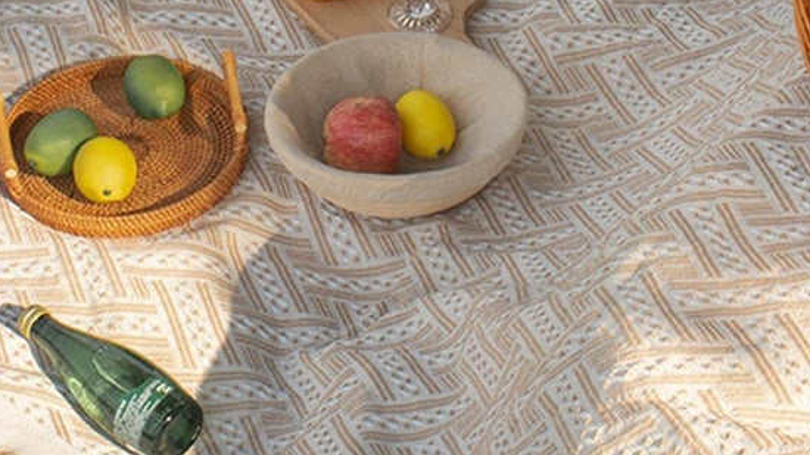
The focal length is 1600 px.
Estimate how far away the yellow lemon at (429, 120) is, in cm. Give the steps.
Edges: (425, 90), (425, 160)
Actual span ≈ 9.4 cm
Span in pixels = 160 - 90 = 70 px
Depth = focal length * actual span / span in pixels = 1600 * 9.4 / 70 = 214.9 cm
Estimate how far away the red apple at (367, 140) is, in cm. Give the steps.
Edges: (321, 135), (402, 135)
Actual span ≈ 10.6 cm
Span in pixels = 402 - 321 = 81 px
Depth = focal length * actual span / span in pixels = 1600 * 10.6 / 81 = 209.4 cm
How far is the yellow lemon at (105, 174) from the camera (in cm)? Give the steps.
Edges: (105, 135), (105, 204)
Actual span ≈ 9.2 cm
Span in pixels = 204 - 135 = 69 px
Depth = focal length * actual span / span in pixels = 1600 * 9.2 / 69 = 213.3 cm
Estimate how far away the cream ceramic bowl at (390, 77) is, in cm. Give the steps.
Edges: (263, 118), (528, 118)
Actual span ≈ 36.0 cm
Span in pixels = 528 - 263 = 265 px
Depth = focal length * actual span / span in pixels = 1600 * 36.0 / 265 = 217.4 cm
